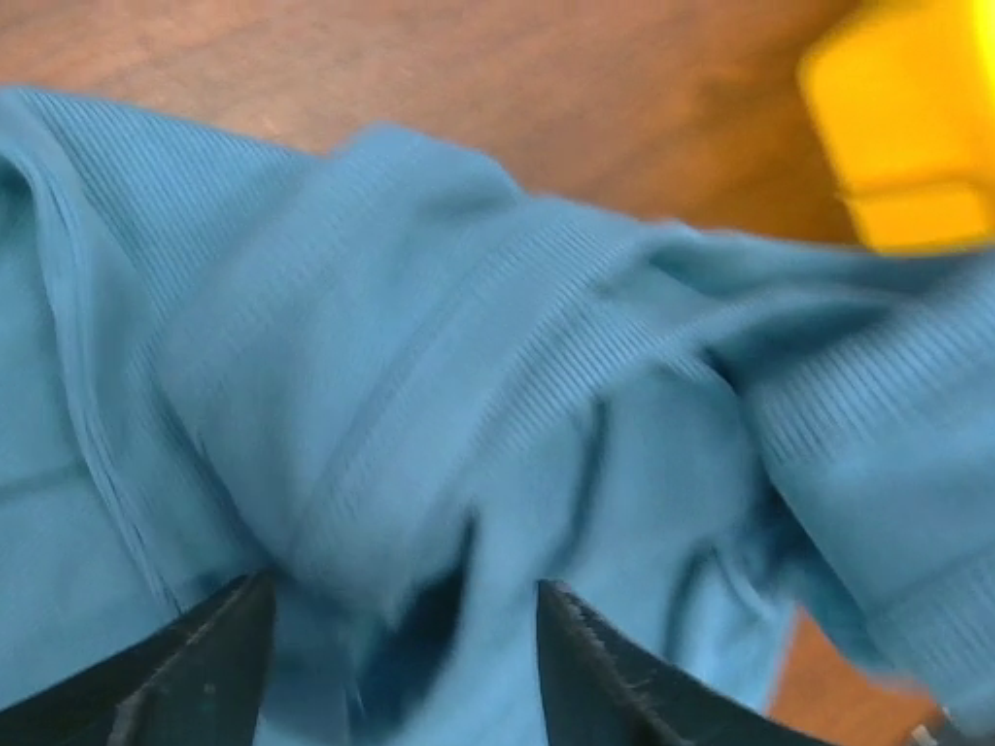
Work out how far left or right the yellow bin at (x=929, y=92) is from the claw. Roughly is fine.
right 12 cm

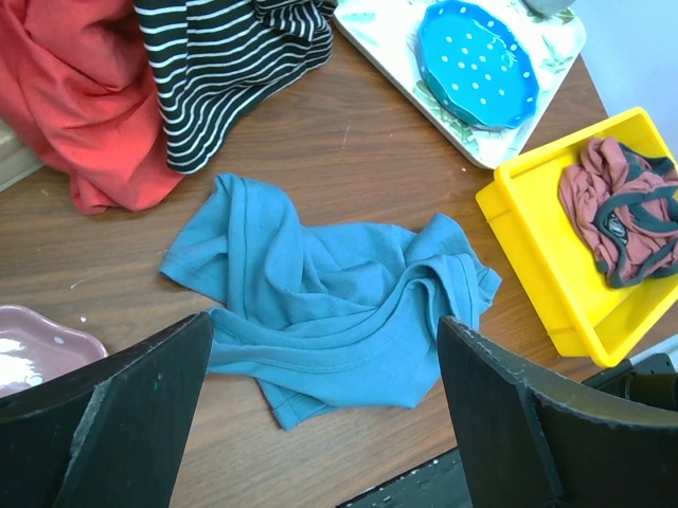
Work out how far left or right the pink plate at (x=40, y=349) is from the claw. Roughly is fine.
left 20 cm

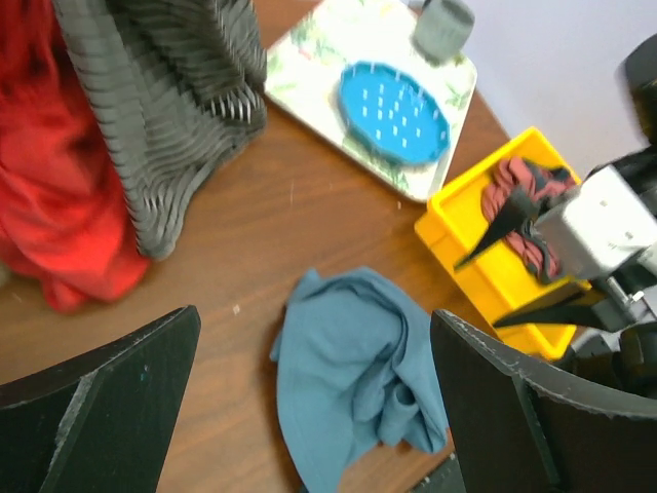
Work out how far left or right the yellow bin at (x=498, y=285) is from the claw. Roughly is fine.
right 21 cm

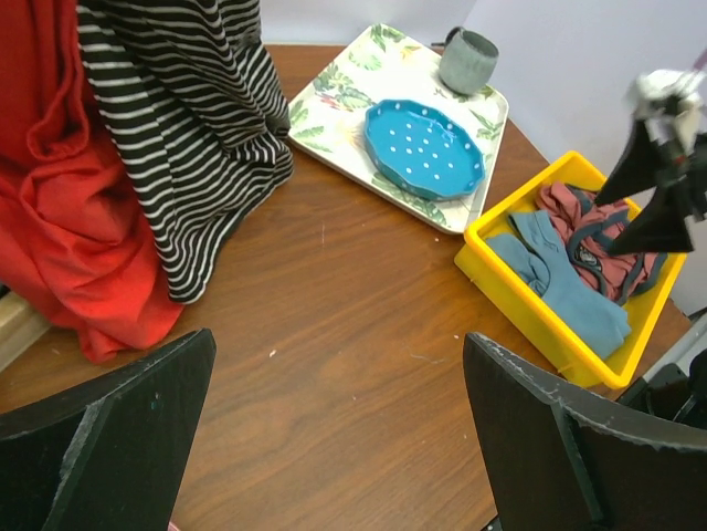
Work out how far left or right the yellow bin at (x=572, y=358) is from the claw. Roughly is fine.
right 25 cm

